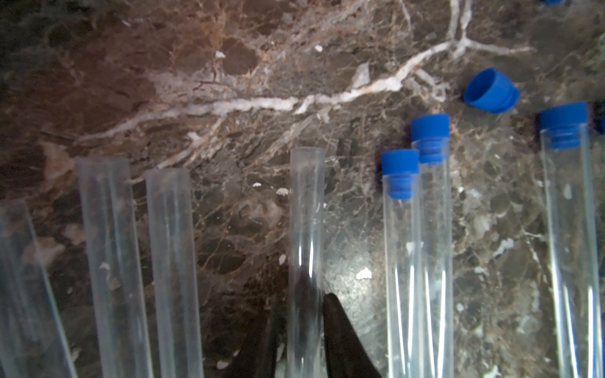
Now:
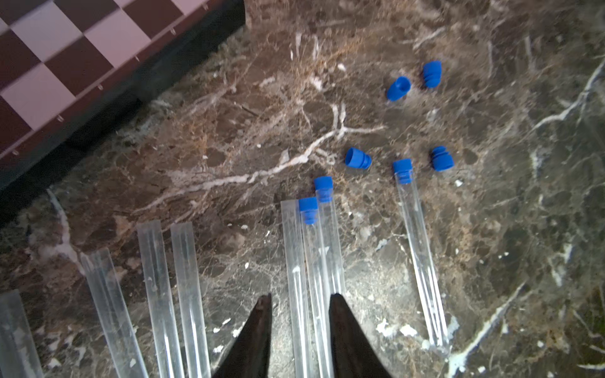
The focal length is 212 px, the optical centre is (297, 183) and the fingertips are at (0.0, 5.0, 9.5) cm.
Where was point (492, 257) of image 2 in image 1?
out of view
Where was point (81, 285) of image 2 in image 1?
out of view
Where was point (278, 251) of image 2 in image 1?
[337, 241]
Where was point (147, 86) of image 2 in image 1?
out of view
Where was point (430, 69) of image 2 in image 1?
out of view
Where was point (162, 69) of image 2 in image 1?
out of view
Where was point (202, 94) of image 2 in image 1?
out of view
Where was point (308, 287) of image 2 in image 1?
[383, 305]
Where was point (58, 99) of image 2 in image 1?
out of view
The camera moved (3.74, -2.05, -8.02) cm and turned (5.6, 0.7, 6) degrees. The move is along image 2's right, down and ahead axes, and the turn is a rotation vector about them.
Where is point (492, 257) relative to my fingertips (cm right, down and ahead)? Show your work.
Same point in image 1: out of view, so can't triangulate
Estimated depth ≈ 20.6 cm
Right of the camera ≈ 19.1 cm
Down from the camera ≈ 6.8 cm
Offset = (right, down, depth) − fingertips = (19.1, 6.8, 20.6) − (0.0, 5.0, 9.5) = (19.1, 1.8, 11.1) cm
Would the fingertips close on that exact spot? no
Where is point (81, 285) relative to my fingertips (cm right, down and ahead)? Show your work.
Same point in image 1: out of view, so can't triangulate
Estimated depth ≈ 15.7 cm
Right of the camera ≈ -16.0 cm
Down from the camera ≈ 7.2 cm
Offset = (right, down, depth) − fingertips = (-16.0, 7.2, 15.7) − (0.0, 5.0, 9.5) = (-16.0, 2.2, 6.2) cm
Would the fingertips close on that exact spot? no
